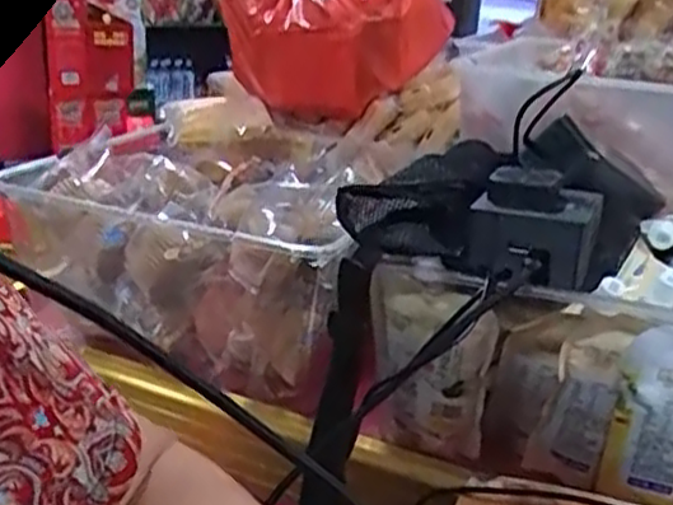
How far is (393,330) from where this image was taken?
55.3 cm

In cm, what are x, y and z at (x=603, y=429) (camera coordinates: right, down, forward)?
(16.6, 11.0, 51.8)

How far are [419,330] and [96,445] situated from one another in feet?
0.923

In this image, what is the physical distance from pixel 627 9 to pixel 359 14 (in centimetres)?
36.0

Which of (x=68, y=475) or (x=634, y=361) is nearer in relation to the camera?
(x=68, y=475)

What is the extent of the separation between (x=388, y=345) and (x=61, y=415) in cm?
28.8

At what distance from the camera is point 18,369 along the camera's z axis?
0.943ft

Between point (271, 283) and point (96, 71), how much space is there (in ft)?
6.510

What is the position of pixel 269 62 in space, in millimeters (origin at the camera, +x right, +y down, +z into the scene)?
(-67, -184, 825)

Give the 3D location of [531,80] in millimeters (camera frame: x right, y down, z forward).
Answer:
(185, -162, 818)

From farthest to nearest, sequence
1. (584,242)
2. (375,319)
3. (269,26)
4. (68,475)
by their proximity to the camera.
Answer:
(269,26)
(375,319)
(584,242)
(68,475)

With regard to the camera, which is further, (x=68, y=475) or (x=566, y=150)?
(x=566, y=150)

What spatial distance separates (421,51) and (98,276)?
0.435 m

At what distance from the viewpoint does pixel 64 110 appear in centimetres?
240.7

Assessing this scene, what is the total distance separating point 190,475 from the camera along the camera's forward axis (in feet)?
1.157

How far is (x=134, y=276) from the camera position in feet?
2.132

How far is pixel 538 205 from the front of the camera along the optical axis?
51.7cm

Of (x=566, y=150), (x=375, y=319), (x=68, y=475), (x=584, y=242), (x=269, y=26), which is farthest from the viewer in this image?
(x=269, y=26)

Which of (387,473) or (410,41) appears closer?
(387,473)

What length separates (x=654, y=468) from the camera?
514mm

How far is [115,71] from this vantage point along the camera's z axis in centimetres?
240.3

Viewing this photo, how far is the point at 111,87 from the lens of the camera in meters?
2.402

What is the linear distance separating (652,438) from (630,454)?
1.9 cm
